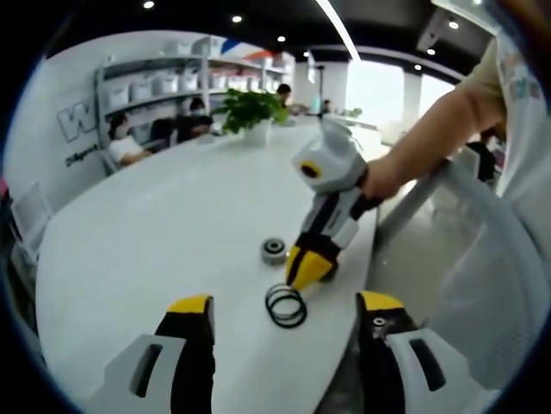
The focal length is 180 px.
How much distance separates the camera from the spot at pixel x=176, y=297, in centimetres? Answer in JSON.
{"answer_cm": 20.3}
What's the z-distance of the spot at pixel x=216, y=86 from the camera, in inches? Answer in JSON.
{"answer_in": 80.5}
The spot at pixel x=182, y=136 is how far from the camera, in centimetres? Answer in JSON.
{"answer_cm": 184.6}
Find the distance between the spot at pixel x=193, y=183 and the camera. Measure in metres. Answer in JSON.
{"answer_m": 0.505}
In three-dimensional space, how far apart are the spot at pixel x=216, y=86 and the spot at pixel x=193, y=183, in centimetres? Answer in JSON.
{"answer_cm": 238.2}
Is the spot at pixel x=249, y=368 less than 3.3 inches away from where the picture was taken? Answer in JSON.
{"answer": false}
